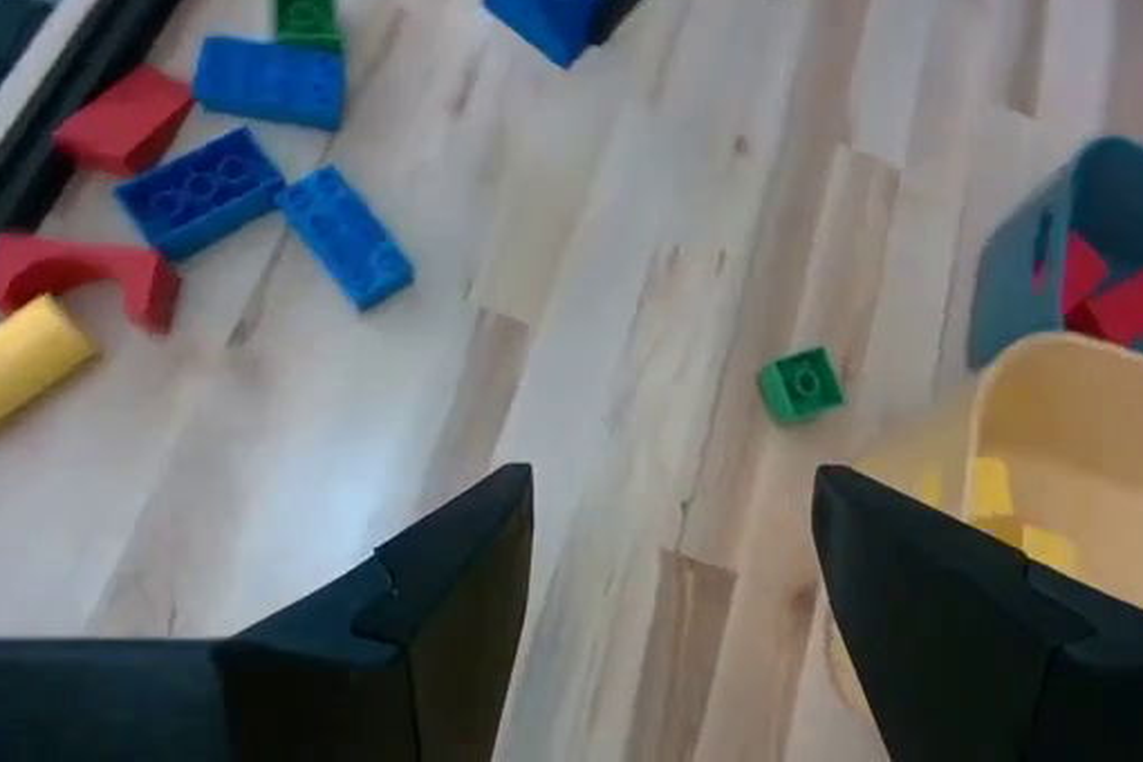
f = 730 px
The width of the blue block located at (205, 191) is 1.5 in.
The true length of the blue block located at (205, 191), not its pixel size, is 2.5 in.
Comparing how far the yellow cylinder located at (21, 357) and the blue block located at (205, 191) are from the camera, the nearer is the yellow cylinder.
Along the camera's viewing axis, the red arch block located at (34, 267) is 11.5 in out.
